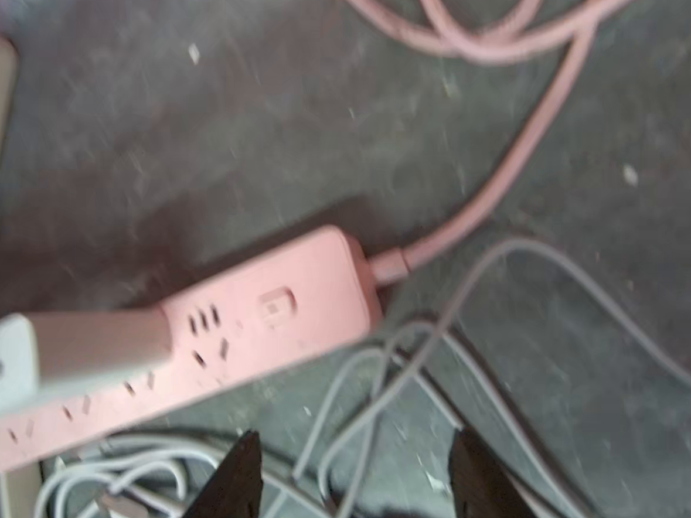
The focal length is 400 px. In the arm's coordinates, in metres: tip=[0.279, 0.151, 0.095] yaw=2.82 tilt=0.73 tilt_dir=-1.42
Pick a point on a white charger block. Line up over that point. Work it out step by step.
White charger block: pixel (38, 358)
Going straight down, the gripper lands at: (421, 394)
Error right in the picture: about -0.107 m
Error up in the picture: about 0.016 m
Picture right, in the arm's axes = (cos(yaw), sin(yaw)) = (cos(2.82), sin(2.82)) = (-0.949, 0.316)
Picture up, in the arm's axes = (-sin(yaw), cos(yaw)) = (-0.316, -0.949)
Move = error right * picture right + error up * picture up = -0.107 * (-0.949, 0.316) + 0.016 * (-0.316, -0.949) = (0.096, -0.049) m
New position = tip + move = (0.279, 0.151) + (0.096, -0.049) = (0.375, 0.102) m
Distance to move = sqrt(0.096^2 + (-0.049)^2) = 0.108 m
Lined up already (within 0.02 m)? 0.108 >= 0.02, so no
